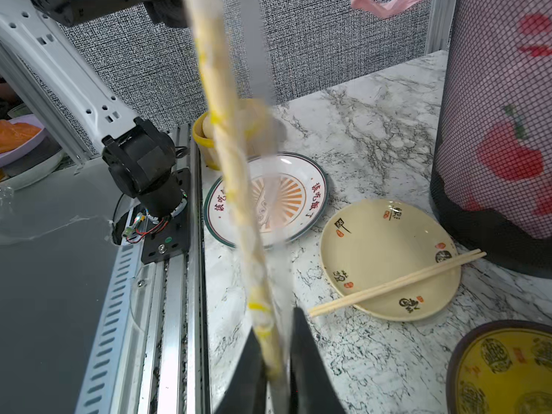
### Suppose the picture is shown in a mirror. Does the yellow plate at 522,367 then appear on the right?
No

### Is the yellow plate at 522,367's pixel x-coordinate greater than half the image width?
Yes

